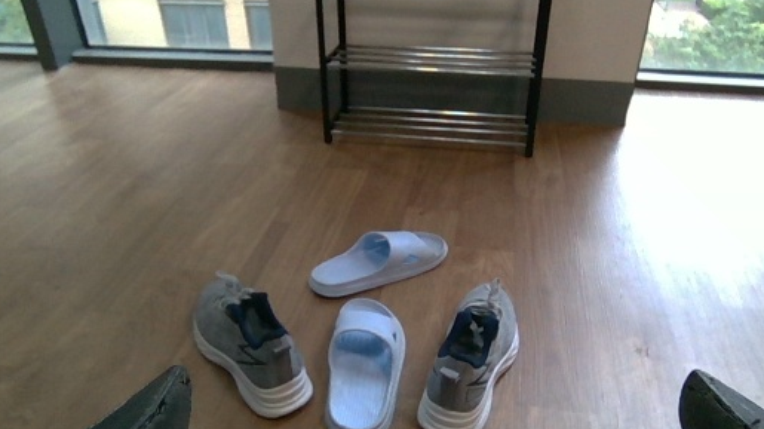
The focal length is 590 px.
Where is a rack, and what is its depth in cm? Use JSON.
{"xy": [511, 128], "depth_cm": 156.7}
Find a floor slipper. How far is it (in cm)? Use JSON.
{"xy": [384, 257], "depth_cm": 96.7}
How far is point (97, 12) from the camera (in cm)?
197.7
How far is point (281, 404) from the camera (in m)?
0.74
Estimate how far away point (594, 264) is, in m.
1.02
